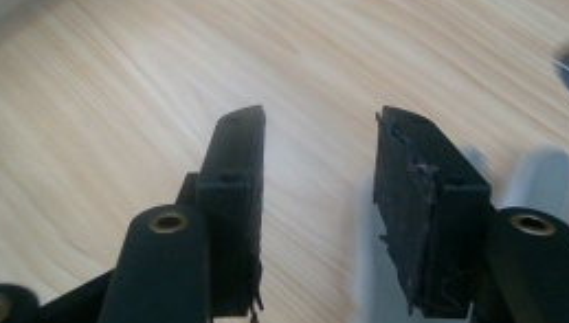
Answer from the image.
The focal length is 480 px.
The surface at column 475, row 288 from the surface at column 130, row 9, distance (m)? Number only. 0.266
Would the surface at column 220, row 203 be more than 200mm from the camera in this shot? no
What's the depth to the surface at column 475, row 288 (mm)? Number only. 78
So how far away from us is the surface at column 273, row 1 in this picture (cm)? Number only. 29.0
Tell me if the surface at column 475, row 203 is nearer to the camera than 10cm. yes
